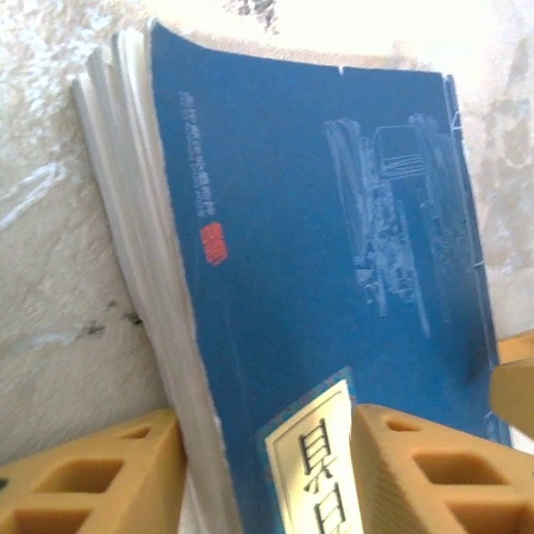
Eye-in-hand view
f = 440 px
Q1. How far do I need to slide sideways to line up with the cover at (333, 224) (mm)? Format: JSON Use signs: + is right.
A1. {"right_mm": 17}

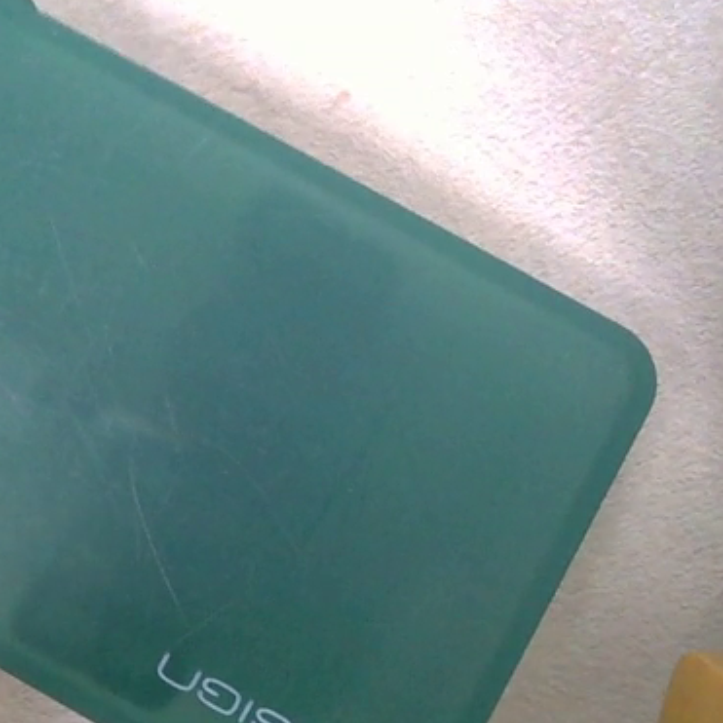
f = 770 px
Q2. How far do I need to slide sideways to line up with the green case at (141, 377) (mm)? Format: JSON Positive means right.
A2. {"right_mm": -17}

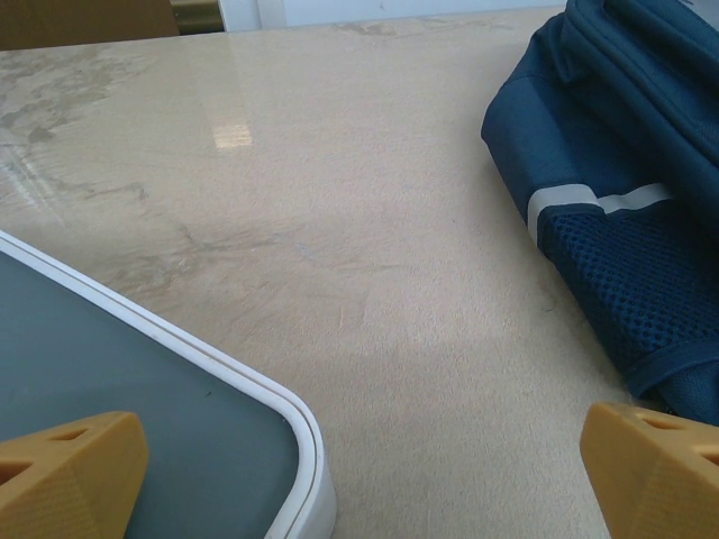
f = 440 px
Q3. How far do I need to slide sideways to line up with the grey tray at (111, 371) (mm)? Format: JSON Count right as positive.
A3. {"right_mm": -64}

